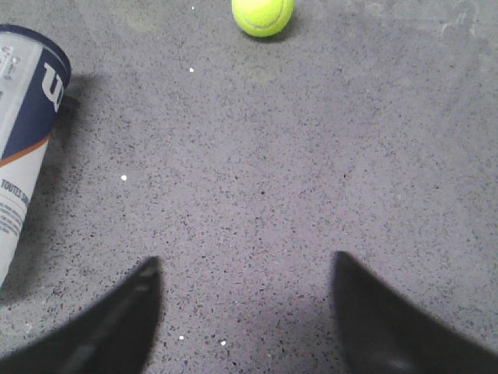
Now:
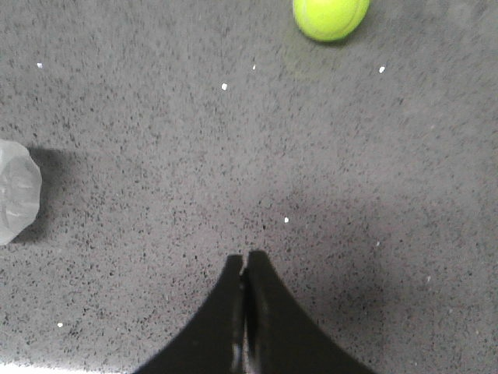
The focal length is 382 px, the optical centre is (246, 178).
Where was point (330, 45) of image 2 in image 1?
[271, 41]
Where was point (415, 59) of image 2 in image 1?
[346, 41]
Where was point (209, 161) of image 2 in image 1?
[178, 134]
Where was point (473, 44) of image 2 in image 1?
[391, 26]
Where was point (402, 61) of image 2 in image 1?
[335, 44]
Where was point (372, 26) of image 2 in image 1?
[304, 25]
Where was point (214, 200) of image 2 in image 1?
[186, 163]
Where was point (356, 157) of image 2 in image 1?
[311, 114]
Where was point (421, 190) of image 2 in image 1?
[374, 130]
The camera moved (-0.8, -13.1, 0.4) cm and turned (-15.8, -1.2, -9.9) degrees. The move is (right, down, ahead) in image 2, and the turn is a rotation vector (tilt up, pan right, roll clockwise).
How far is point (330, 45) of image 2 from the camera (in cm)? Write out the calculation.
Same point in image 1: (271, 41)
Lens distortion: small
Corrected for the turn = (271, 41) rotated by (15.8, 1.2, 9.9) degrees = (320, -86)
Parallax in y = -86 − 45 = -131 px
Pixels from centre = -86 − 178 = -264 px
Depth = (focal length × move down − pixels from centre × move ahead) / parallax = (382 × (-13.1) − (-264) × 0.4) / (-131) = (-5004.2 − (-105.6)) / (-131) = -4898.6 / (-131) = 37.4 cm
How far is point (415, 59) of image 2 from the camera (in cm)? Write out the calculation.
Same point in image 1: (346, 41)
Lens distortion: small
Corrected for the turn = (346, 41) rotated by (15.8, 1.2, 9.9) degrees = (406, -71)
Parallax in y = -71 − 59 = -130 px
Pixels from centre = -71 − 178 = -249 px
Depth = (focal length × move down − pixels from centre × move ahead) / parallax = (382 × (-13.1) − (-249) × 0.4) / (-130) = (-5004.2 − (-99.6)) / (-130) = -4904.6 / (-130) = 37.7 cm
